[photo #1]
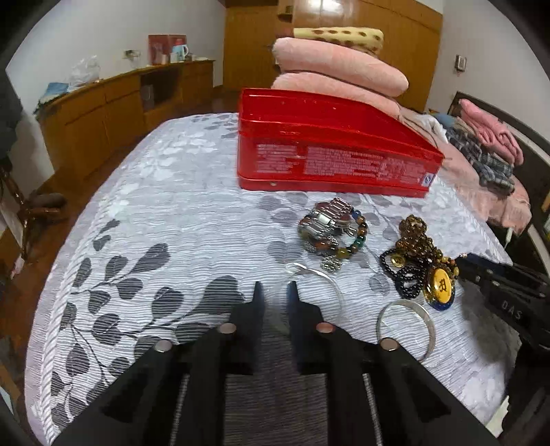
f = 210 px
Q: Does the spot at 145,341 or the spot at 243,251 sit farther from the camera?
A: spot at 243,251
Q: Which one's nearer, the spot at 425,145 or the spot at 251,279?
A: spot at 251,279
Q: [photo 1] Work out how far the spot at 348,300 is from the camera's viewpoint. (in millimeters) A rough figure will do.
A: 125
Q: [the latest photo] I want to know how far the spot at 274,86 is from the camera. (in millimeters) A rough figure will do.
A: 823
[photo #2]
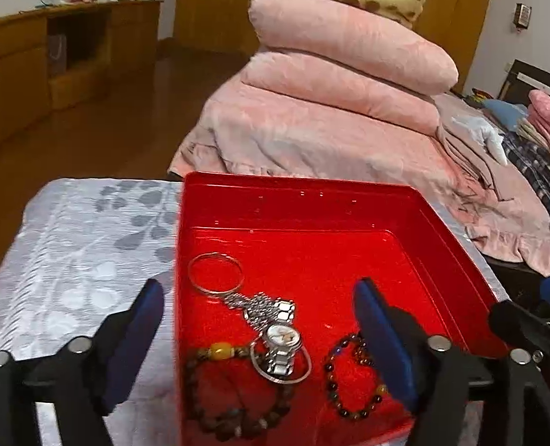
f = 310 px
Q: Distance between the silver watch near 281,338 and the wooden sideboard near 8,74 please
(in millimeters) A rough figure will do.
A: 1595
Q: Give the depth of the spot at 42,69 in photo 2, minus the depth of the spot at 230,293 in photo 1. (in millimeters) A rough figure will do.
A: 980
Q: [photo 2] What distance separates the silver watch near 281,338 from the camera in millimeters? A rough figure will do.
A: 207
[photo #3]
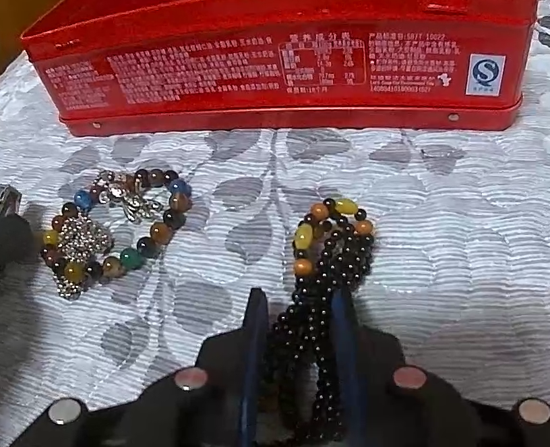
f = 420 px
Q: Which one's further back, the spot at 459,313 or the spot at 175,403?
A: spot at 459,313
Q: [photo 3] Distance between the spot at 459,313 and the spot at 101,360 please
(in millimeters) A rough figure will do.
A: 121
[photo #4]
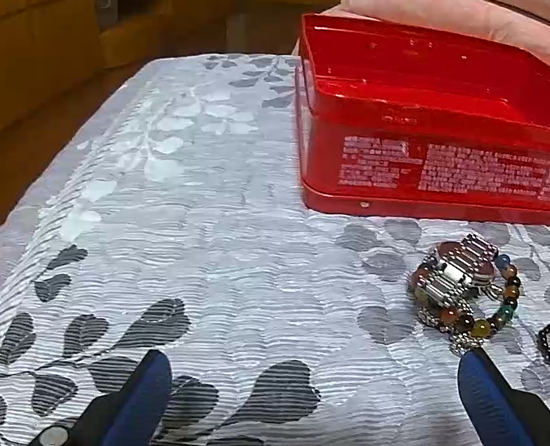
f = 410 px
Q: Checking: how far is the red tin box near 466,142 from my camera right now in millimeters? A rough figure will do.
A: 186
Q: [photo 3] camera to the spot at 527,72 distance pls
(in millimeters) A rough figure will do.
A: 181
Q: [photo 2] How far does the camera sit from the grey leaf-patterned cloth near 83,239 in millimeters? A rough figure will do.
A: 251
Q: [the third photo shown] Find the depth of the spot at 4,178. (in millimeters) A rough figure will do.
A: 211
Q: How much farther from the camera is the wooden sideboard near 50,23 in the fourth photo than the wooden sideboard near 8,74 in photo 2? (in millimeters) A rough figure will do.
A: 407
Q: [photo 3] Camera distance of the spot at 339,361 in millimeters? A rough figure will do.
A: 91
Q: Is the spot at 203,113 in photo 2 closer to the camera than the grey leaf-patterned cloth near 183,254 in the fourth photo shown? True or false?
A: false
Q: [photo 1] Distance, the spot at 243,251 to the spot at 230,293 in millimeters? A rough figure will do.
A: 34
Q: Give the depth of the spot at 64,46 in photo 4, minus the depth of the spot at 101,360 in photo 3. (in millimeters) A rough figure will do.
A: 1277
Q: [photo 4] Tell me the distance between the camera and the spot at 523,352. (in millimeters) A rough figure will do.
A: 148
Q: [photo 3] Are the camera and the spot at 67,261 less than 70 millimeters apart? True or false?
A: false
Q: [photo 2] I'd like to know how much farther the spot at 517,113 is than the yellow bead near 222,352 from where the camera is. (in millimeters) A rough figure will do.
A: 1166
